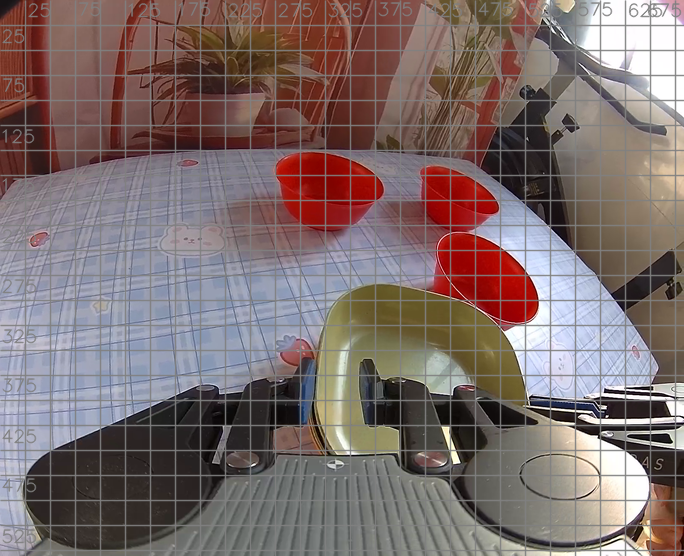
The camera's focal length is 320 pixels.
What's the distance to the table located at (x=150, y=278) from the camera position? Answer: 245 mm
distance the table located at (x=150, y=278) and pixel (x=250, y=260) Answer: 94 mm
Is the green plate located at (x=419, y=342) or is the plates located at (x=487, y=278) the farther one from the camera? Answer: the plates
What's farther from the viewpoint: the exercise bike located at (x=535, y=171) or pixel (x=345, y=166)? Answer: the exercise bike located at (x=535, y=171)
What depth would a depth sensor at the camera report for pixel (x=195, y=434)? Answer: 69 mm
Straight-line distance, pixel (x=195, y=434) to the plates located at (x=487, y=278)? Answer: 328 mm
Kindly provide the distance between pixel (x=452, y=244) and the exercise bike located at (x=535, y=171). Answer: 731 mm
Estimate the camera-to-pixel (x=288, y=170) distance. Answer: 338 mm
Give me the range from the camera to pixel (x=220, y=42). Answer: 377 mm
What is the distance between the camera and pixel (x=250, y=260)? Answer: 288 mm
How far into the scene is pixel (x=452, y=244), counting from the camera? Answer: 305 mm
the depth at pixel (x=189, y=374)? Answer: 201 mm
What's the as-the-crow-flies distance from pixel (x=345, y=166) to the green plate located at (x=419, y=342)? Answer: 237 mm
